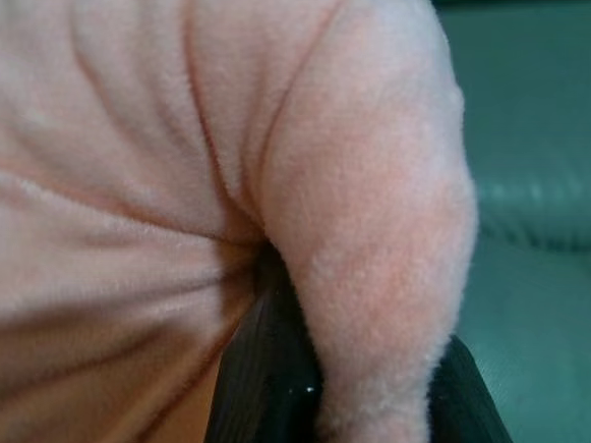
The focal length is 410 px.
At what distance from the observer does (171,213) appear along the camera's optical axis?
0.295ft

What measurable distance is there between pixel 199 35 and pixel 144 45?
0.012m

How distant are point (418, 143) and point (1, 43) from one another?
8.9 centimetres

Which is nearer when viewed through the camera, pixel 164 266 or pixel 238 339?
pixel 238 339

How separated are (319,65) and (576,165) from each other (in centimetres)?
38.0

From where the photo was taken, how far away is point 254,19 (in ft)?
0.227

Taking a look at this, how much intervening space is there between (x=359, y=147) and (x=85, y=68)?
0.060m

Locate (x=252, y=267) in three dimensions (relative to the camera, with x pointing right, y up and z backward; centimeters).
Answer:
(-1.0, -1.0, -9.3)

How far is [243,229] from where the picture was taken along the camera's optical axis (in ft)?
0.297

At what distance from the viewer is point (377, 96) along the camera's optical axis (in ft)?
0.207

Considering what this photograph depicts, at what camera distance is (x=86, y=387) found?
0.293 feet

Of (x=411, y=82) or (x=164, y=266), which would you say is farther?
(x=164, y=266)

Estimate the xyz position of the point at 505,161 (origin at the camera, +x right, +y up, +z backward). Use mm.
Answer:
(184, 53, -360)

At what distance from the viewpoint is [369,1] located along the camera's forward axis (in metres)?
0.068

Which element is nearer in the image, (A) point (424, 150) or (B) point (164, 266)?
(A) point (424, 150)

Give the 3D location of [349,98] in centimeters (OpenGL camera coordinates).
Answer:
(0.8, 1.9, -6.3)

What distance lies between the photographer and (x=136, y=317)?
0.090 m

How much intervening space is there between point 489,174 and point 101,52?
0.342 m

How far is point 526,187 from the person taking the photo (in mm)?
348

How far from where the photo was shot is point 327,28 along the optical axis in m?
0.068

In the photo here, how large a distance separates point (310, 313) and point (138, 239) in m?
0.047
